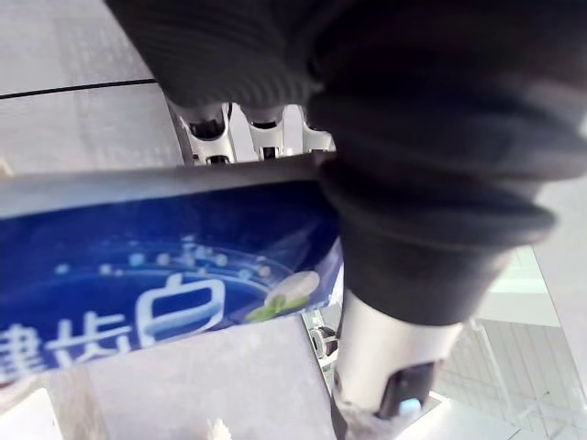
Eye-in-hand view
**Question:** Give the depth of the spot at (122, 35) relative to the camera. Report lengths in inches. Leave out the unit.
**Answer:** 14.8

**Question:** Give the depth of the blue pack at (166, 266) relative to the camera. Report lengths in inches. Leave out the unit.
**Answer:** 2.9

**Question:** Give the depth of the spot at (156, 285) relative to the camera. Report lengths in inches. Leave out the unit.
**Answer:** 2.9

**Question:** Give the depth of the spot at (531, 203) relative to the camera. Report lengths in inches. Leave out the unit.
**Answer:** 2.0

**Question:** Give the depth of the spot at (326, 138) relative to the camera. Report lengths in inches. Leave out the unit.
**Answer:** 4.5

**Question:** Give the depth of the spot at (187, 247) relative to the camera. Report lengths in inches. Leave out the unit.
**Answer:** 2.9

